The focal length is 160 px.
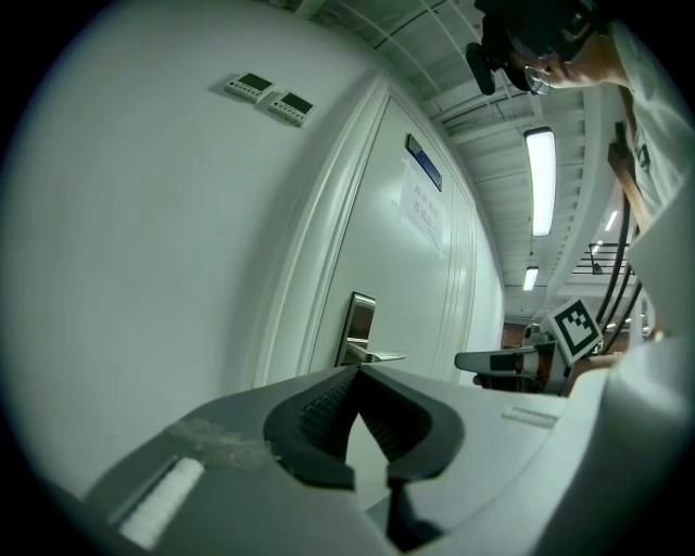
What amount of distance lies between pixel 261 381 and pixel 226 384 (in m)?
0.061

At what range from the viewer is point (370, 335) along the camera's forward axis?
0.390m

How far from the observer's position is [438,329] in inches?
24.30

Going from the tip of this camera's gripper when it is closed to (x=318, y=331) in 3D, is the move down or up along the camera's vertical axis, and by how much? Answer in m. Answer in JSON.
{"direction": "down", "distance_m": 0.048}

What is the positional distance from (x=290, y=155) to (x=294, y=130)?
0.069 m

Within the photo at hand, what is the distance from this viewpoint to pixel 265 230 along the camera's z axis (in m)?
0.242

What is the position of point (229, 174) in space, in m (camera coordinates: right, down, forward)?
(-0.193, -0.170, 0.201)

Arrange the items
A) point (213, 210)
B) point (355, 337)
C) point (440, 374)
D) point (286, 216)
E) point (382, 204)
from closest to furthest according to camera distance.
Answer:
point (213, 210), point (286, 216), point (355, 337), point (382, 204), point (440, 374)

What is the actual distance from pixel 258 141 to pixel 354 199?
230 millimetres

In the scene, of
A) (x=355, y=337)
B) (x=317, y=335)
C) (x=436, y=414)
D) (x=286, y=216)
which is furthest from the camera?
(x=355, y=337)

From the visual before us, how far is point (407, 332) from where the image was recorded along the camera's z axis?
1.592 ft

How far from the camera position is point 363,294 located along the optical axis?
371 millimetres

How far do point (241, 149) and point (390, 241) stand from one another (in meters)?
0.389

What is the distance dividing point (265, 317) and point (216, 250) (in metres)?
0.125

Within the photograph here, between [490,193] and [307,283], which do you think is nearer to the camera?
[307,283]

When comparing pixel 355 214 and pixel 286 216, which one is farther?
pixel 355 214

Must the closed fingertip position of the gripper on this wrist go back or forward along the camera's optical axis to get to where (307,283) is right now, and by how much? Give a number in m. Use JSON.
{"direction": "forward", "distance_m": 0.171}

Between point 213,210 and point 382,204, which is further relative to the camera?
point 382,204

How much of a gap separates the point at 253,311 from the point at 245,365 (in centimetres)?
9.0

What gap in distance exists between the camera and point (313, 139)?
280 millimetres

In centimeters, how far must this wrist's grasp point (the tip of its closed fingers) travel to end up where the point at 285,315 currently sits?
17.8

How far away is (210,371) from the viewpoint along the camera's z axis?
0.186m

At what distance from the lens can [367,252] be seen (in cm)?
38.2

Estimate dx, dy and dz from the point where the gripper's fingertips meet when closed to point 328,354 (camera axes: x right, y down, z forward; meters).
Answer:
(-0.053, 0.102, 0.213)

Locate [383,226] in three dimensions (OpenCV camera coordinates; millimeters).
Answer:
(89, -142, 415)

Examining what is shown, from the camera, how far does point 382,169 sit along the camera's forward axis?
414 millimetres

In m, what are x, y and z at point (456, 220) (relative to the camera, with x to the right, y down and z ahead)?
(0.561, -0.313, 0.751)
